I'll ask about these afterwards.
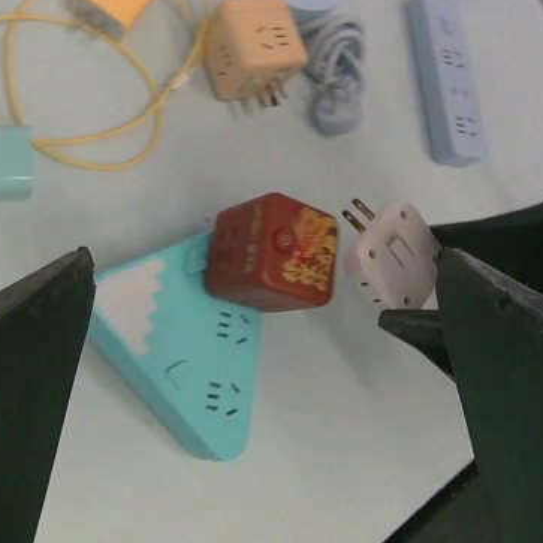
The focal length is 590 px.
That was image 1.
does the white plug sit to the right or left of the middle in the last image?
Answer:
right
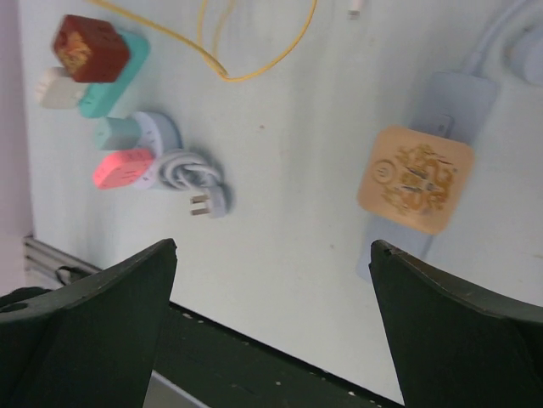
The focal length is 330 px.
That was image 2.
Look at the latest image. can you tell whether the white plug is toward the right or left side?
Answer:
left
